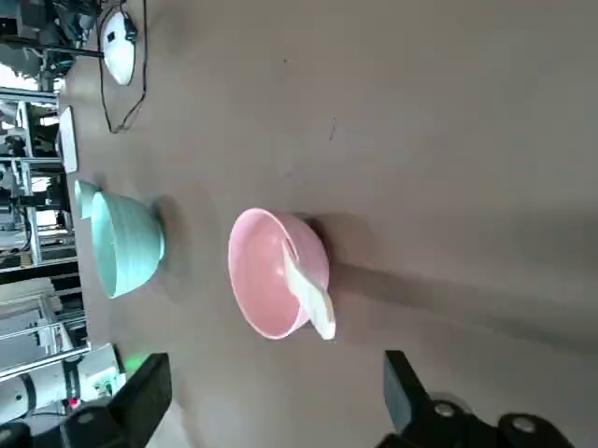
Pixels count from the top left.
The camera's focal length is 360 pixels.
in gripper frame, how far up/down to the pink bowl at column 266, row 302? 48 mm down
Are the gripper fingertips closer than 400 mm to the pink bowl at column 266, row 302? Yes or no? yes
